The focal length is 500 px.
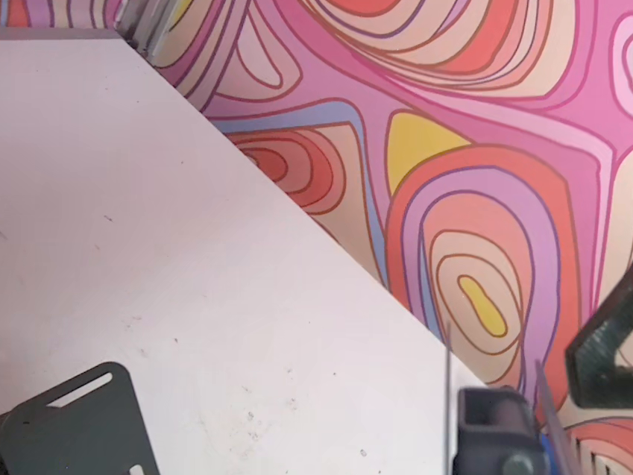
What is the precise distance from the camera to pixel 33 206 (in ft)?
1.387

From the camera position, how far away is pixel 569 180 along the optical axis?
0.514 meters

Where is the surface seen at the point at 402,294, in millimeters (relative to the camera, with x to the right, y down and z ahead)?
(118, 72, 661)

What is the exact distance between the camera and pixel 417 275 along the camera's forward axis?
639mm

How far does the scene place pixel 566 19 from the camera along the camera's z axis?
1.552 feet

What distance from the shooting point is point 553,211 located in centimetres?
53.2

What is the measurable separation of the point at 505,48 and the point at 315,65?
0.221 m

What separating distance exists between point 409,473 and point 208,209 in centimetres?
29.7

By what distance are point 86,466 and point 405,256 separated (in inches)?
17.48

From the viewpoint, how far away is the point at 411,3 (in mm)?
544

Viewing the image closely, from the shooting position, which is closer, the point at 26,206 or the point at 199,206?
the point at 26,206

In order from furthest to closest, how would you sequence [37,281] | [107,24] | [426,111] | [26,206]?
1. [107,24]
2. [426,111]
3. [26,206]
4. [37,281]

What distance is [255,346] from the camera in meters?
0.436

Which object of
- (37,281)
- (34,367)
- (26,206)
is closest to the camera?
(34,367)

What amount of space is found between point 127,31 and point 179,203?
28.1 centimetres

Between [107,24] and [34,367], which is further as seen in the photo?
[107,24]

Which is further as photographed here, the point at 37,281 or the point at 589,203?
the point at 589,203

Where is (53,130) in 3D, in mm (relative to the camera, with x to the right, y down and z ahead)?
(-204, -80, 487)

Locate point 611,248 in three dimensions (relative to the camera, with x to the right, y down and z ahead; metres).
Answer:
(0.338, 0.010, 0.513)

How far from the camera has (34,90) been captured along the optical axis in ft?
1.663

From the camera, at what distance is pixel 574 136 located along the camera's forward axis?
499mm

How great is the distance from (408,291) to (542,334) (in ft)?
0.597

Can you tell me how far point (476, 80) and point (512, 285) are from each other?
23.1cm
